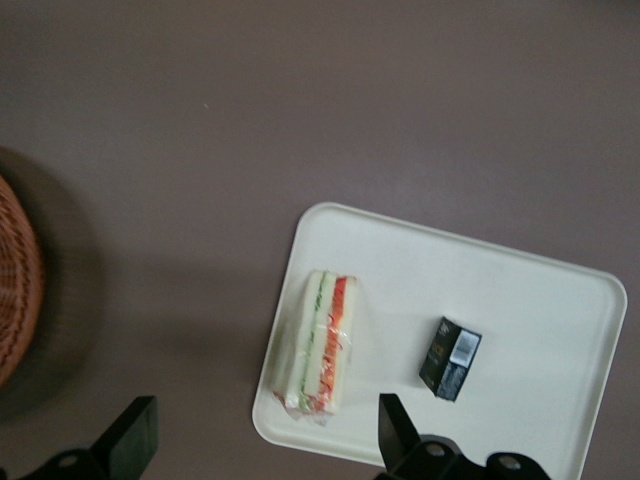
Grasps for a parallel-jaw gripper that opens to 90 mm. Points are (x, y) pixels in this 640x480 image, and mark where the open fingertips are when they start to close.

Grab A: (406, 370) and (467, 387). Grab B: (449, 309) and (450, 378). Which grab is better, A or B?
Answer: A

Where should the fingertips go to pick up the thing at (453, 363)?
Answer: [[428, 392], [465, 318]]

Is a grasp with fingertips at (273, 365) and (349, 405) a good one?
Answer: Yes

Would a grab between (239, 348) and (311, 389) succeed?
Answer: No

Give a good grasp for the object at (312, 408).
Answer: [[272, 350], [362, 392]]

